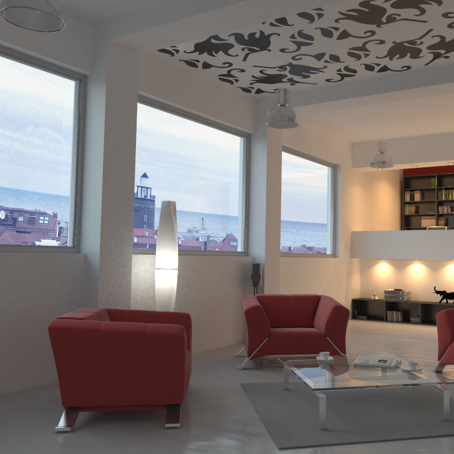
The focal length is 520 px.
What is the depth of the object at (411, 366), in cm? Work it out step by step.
Opposite edges: (400, 367), (423, 367)
Real size ≈ 18.2 cm
Apparent size = 423 - 400 = 23 px
Distance = focal length × real size / apparent size = 520 × 18.2 / 23 = 411.5 cm
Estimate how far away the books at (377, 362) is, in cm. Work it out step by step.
Opposite edges: (354, 361), (401, 363)
Real size ≈ 39.9 cm
Apparent size = √((401 - 354)² + (363 - 361)²) = 47 px
Distance = focal length × real size / apparent size = 520 × 39.9 / 47 = 441.4 cm
